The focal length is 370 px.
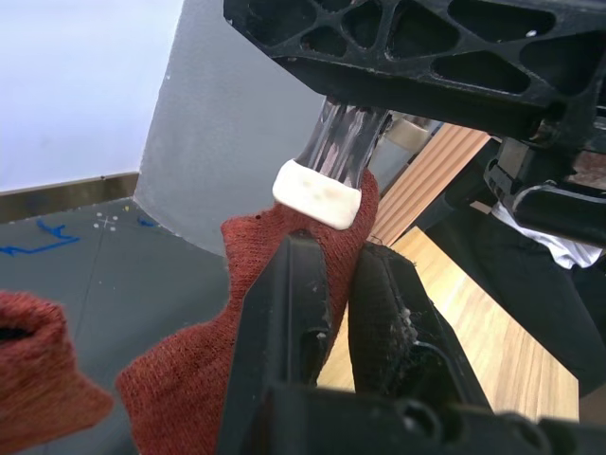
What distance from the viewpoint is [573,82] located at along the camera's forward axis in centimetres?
6.3

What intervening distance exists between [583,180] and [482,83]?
0.030m

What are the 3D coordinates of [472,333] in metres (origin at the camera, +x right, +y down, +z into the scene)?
(0.188, 0.114, 0.405)

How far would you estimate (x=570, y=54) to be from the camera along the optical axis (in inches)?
2.46

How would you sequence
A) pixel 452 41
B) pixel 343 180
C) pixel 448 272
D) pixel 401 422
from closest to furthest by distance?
pixel 401 422 < pixel 452 41 < pixel 343 180 < pixel 448 272

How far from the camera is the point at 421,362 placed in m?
0.062

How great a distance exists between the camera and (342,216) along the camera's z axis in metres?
0.090

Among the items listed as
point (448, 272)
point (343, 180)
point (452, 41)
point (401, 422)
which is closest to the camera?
point (401, 422)

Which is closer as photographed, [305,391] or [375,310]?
[305,391]

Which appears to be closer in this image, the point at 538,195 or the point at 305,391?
the point at 305,391

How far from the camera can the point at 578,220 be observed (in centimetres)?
7.8

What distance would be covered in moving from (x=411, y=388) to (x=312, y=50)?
0.068 meters

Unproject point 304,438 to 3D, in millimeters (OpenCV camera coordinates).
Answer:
(0, 25, 44)

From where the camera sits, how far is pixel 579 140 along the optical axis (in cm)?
6.7

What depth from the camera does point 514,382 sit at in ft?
1.230

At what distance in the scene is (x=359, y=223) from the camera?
92 mm

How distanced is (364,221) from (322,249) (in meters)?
0.014

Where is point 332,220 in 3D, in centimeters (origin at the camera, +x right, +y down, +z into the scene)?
(0.8, -0.2, 9.0)

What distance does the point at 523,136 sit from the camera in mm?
72

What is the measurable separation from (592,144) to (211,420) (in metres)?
0.096

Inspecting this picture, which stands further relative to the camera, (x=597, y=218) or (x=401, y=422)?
(x=597, y=218)

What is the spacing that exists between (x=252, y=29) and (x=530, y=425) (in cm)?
9.1

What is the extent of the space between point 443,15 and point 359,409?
0.220 feet
